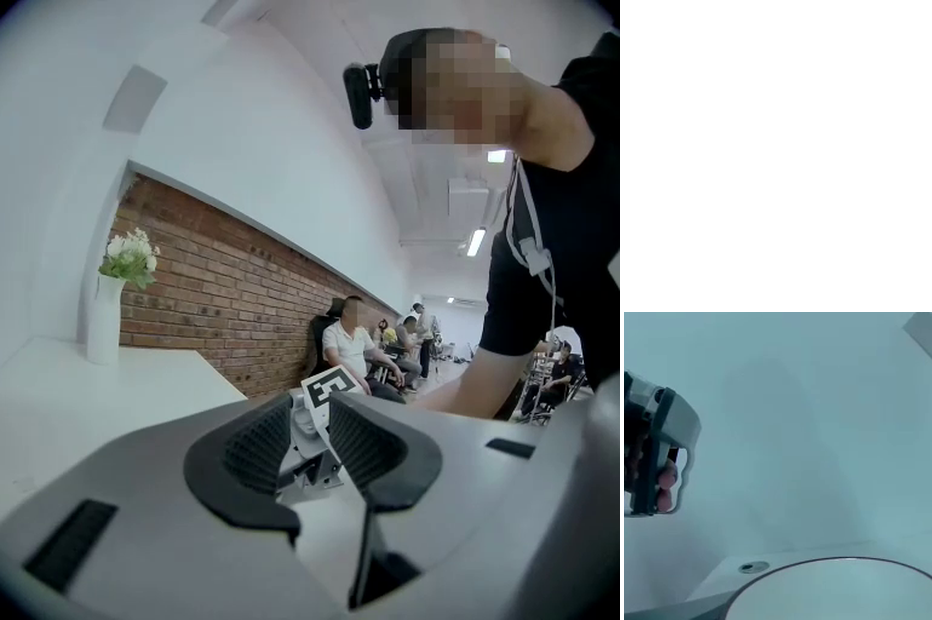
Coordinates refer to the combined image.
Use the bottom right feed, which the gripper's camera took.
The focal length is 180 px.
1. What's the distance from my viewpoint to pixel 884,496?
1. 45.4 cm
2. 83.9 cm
1. 45.4 cm
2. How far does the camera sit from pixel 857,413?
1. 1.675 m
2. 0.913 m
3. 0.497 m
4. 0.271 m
3. 0.497 m
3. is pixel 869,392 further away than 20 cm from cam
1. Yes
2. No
1. Yes
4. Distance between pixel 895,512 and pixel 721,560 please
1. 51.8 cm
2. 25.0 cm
1. 51.8 cm
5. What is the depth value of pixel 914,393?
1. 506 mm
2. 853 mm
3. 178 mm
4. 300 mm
1. 506 mm
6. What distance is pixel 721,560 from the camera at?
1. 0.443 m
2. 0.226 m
1. 0.443 m
